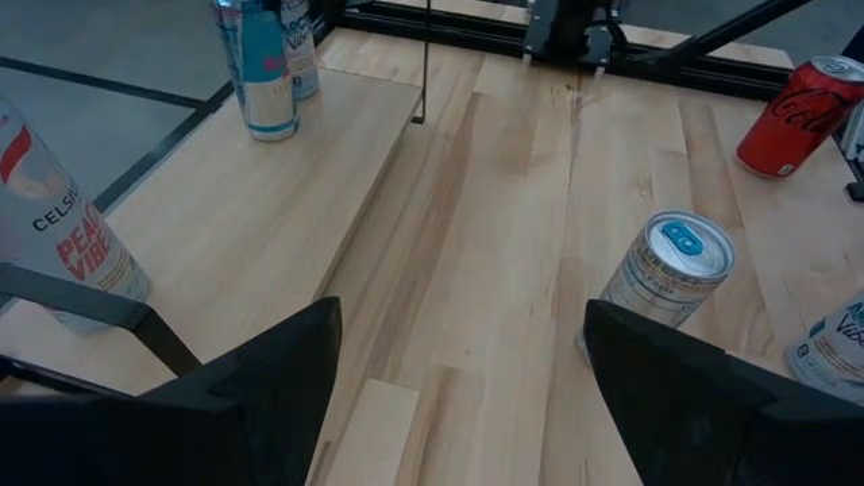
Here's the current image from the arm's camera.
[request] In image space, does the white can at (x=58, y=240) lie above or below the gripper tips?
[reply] above
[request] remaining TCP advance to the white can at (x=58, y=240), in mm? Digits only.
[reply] 127
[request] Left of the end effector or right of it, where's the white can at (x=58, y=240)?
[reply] left
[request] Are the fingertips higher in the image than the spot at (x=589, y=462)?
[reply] yes
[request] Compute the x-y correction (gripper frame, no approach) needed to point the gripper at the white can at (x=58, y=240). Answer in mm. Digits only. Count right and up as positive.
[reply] -218, -22
